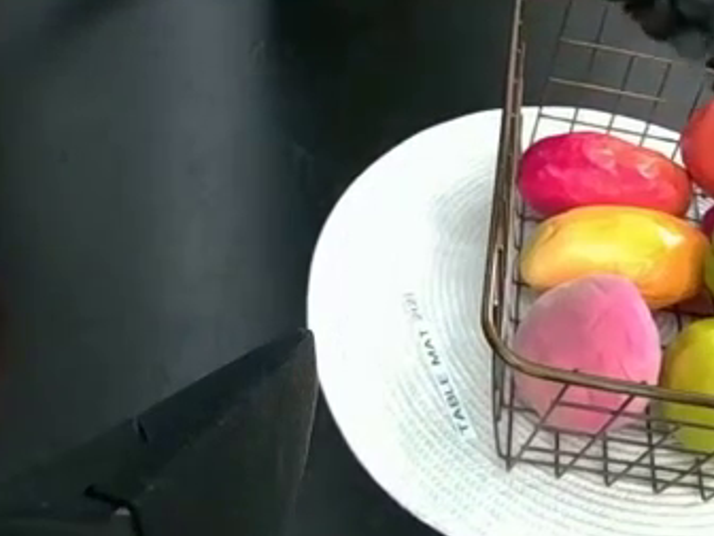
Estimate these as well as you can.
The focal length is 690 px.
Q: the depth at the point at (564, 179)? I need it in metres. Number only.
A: 0.410
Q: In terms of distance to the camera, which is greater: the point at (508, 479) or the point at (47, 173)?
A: point at (47, 173)
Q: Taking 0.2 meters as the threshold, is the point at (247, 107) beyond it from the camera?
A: Yes.
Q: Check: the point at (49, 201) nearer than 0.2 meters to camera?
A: No.
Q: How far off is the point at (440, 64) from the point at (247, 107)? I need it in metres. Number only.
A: 0.159
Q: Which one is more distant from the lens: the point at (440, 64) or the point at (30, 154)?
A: point at (440, 64)
